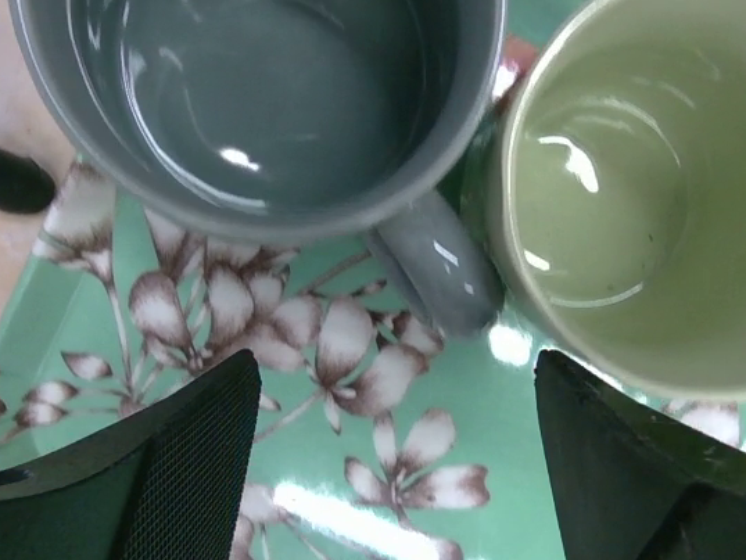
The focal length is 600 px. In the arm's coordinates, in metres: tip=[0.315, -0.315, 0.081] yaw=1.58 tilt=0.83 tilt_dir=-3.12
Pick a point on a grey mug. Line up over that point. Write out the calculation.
Grey mug: at (266, 83)
Where the gripper would land: (398, 337)
Gap right in the picture ≈ -0.041 m
Gap up in the picture ≈ 0.081 m
Picture right, in the arm's axes = (cos(yaw), sin(yaw)) = (cos(1.58), sin(1.58)) = (-0.009, 1.000)
Picture up, in the arm's axes = (-sin(yaw), cos(yaw)) = (-1.000, -0.009)
Move = gap right · picture right + gap up · picture up = -0.041 · (-0.009, 1.000) + 0.081 · (-1.000, -0.009) = (-0.081, -0.042) m
Goal = tip + move = (0.315, -0.315) + (-0.081, -0.042) = (0.234, -0.357) m
Distance to move = √((-0.081)² + (-0.042)²) = 0.091 m
Lined up before the move (within 0.02 m)? 0.091 ≥ 0.02, so no
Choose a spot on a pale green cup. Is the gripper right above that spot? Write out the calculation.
Pale green cup: at (712, 194)
Where the gripper would land: (398, 337)
Gap right in the picture ≈ 0.094 m
Gap up in the picture ≈ 0.047 m
Picture right, in the arm's axes = (cos(yaw), sin(yaw)) = (cos(1.58), sin(1.58)) = (-0.009, 1.000)
Picture up, in the arm's axes = (-sin(yaw), cos(yaw)) = (-1.000, -0.009)
Move = gap right · picture right + gap up · picture up = 0.094 · (-0.009, 1.000) + 0.047 · (-1.000, -0.009) = (-0.048, 0.094) m
Goal = tip + move = (0.315, -0.315) + (-0.048, 0.094) = (0.267, -0.221) m
Distance to move = √((-0.048)² + 0.094²) = 0.106 m
Lined up (within 0.02 m)? 0.106 ≥ 0.02, so no
